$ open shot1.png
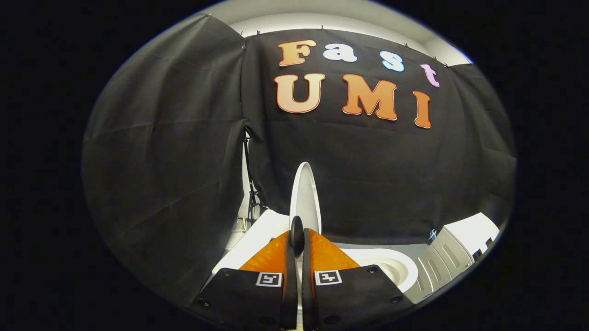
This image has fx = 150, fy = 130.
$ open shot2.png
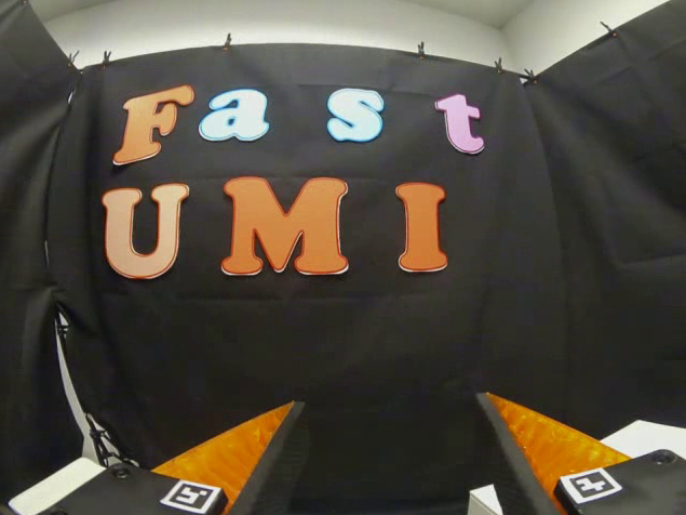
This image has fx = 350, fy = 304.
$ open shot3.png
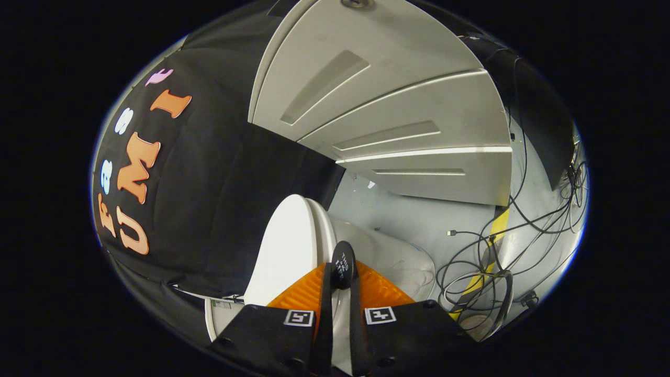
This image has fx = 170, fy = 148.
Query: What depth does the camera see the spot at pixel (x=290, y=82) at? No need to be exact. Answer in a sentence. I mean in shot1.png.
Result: From the look of it, the spot at pixel (x=290, y=82) is 940mm from the camera.
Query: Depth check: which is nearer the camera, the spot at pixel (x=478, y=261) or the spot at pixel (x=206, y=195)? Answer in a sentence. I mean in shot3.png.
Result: In the comparison between the spot at pixel (x=478, y=261) and the spot at pixel (x=206, y=195), the closer to the camera is the spot at pixel (x=478, y=261).
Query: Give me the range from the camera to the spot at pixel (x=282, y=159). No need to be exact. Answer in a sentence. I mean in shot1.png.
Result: The spot at pixel (x=282, y=159) has a depth from the camera of 1206mm.
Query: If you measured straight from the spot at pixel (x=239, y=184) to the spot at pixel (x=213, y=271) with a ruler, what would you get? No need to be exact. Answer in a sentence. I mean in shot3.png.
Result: From the spot at pixel (x=239, y=184) to the spot at pixel (x=213, y=271) it is 738mm.
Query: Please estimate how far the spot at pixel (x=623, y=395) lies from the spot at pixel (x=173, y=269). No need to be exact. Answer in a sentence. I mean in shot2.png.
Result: The segment joining the spot at pixel (x=623, y=395) and the spot at pixel (x=173, y=269) has a length of 1668mm.
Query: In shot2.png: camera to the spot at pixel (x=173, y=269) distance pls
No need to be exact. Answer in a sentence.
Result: Seen from the camera, the spot at pixel (x=173, y=269) lies at a depth of 1110mm.
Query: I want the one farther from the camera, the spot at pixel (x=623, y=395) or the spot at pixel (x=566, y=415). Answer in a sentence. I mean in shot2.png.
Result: From the camera's viewpoint, the farther of the spot at pixel (x=623, y=395) and the spot at pixel (x=566, y=415) is the spot at pixel (x=566, y=415).
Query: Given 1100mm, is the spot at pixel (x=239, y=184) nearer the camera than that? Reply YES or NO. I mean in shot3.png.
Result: YES
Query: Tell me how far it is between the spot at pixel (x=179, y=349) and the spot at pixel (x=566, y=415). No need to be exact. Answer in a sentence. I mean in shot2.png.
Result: The actual distance between the spot at pixel (x=179, y=349) and the spot at pixel (x=566, y=415) is close to 1528mm.
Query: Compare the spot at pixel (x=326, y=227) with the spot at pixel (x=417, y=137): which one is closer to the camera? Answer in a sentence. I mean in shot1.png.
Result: Looking at the spot at pixel (x=326, y=227) and the spot at pixel (x=417, y=137), what sits nearer the lens is the spot at pixel (x=417, y=137).
